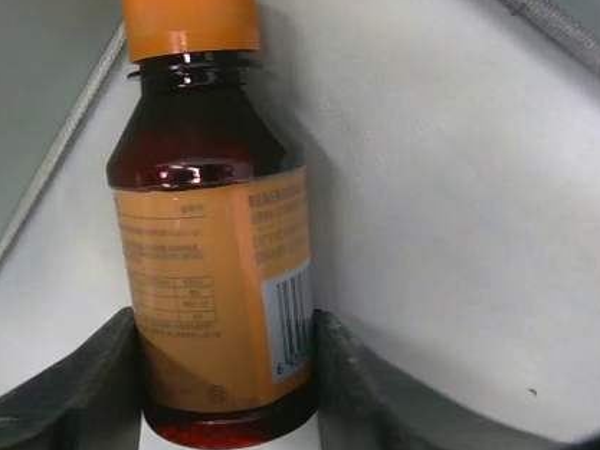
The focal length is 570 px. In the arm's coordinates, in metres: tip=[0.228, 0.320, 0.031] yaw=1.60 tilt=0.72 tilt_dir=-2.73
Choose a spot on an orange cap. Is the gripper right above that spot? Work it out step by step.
Orange cap: at (183, 9)
Spot straight below the gripper: (232, 322)
Offset right in the picture ≈ -0.001 m
Offset up in the picture ≈ 0.072 m
Picture right, in the arm's axes = (cos(yaw), sin(yaw)) = (cos(1.60), sin(1.60)) = (-0.029, 1.000)
Picture up, in the arm's axes = (-sin(yaw), cos(yaw)) = (-1.000, -0.029)
Move = offset right × picture right + offset up × picture up = -0.001 × (-0.029, 1.000) + 0.072 × (-1.000, -0.029) = (-0.072, -0.003) m
Target = tip + move = (0.228, 0.320) + (-0.072, -0.003) = (0.156, 0.317) m
Distance to move = √((-0.072)² + (-0.003)²) = 0.072 m
Lined up (within 0.02 m)? 0.072 ≥ 0.02, so no
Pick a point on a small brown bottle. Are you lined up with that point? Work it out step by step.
Small brown bottle: at (207, 187)
Spot straight below the gripper: (232, 322)
Offset right in the picture ≈ 0.005 m (as if seen from straight overhead; perspective puts the point's pixel left of the landing spot)
Offset up in the picture ≈ 0.039 m
Picture right, in the arm's axes = (cos(yaw), sin(yaw)) = (cos(1.60), sin(1.60)) = (-0.029, 1.000)
Picture up, in the arm's axes = (-sin(yaw), cos(yaw)) = (-1.000, -0.029)
Move = offset right × picture right + offset up × picture up = 0.005 × (-0.029, 1.000) + 0.039 × (-1.000, -0.029) = (-0.039, 0.004) m
Target = tip + move = (0.228, 0.320) + (-0.039, 0.004) = (0.189, 0.324) m
Distance to move = √((-0.039)² + 0.004²) = 0.039 m
Lined up (within 0.02 m)? 0.039 ≥ 0.02, so no
